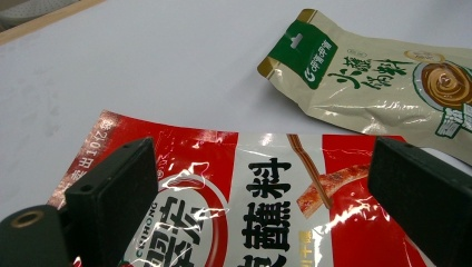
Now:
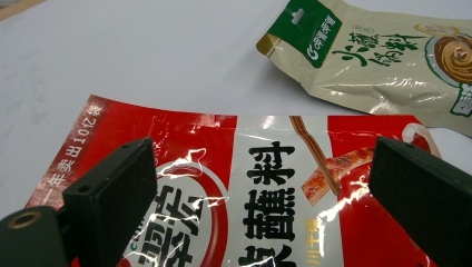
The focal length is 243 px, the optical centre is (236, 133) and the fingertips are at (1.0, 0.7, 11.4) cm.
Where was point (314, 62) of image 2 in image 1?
[310, 84]
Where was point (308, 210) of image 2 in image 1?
[303, 223]
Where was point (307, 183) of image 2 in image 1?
[302, 197]
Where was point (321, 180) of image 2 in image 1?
[314, 195]
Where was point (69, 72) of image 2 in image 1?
[82, 88]
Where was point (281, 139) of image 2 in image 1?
[278, 155]
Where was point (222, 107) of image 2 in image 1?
[224, 124]
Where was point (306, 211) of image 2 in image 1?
[301, 224]
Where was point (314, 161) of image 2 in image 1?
[309, 177]
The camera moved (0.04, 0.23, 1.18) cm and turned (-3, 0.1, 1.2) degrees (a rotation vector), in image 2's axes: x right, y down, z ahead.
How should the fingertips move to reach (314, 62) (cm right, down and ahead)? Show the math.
In image 1: (310, 84)
Lens distortion: small
With the camera's turn undone = (310, 84) rotated by (3, -0.1, -1.2) degrees = (309, 69)
Disparity in y = 69 - 62 = 7 px, too small to triangulate
Depth ≈ 18.3 cm
Right of the camera = (x - centre x) · depth / focal length = (314 - 236) · 18.3 / 243 = 5.9 cm
Down from the camera = (y - centre y) · depth / focal length = (62 - 133) · 18.3 / 243 = -5.3 cm
Offset = (right, down, depth) - fingertips = (5.9, -5.3, 18.3) - (1.0, 0.7, 11.4) = (4.9, -6.0, 6.9) cm
Between the fingers? no
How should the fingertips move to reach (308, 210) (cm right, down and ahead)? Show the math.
In image 1: (303, 223)
Lens distortion: small
With the camera's turn undone = (303, 223) rotated by (3, -0.1, -1.2) degrees = (303, 207)
Disparity in x = 303 - 308 = -5 px, too small to triangulate
Depth ≈ 11.9 cm
Right of the camera = (x - centre x) · depth / focal length = (308 - 236) · 11.9 / 243 = 3.5 cm
Down from the camera = (y - centre y) · depth / focal length = (210 - 133) · 11.9 / 243 = 3.8 cm
Offset = (right, down, depth) - fingertips = (3.5, 3.8, 11.9) - (1.0, 0.7, 11.4) = (2.5, 3.1, 0.5) cm
Between the fingers? no
